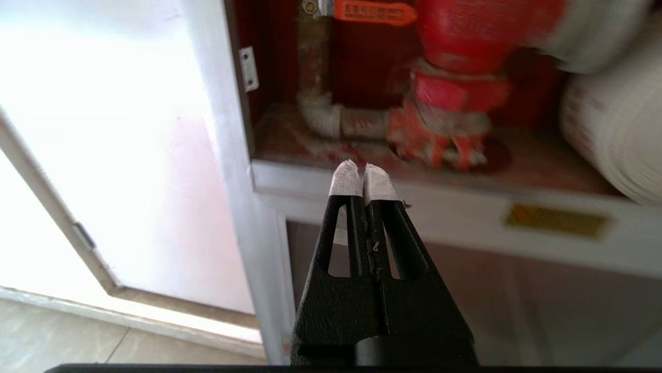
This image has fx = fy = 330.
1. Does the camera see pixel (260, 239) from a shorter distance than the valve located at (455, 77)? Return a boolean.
false
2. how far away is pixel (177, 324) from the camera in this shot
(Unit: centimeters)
Approximately 110.9 centimeters.
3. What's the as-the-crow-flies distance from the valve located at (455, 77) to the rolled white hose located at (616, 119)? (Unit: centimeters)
Around 14.0 centimeters.
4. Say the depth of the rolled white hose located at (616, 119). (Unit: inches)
I'd say 11.4 inches.
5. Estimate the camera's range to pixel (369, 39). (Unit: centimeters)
Somewhere near 41.8 centimeters.
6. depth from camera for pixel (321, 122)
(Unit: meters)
Approximately 0.389 meters.
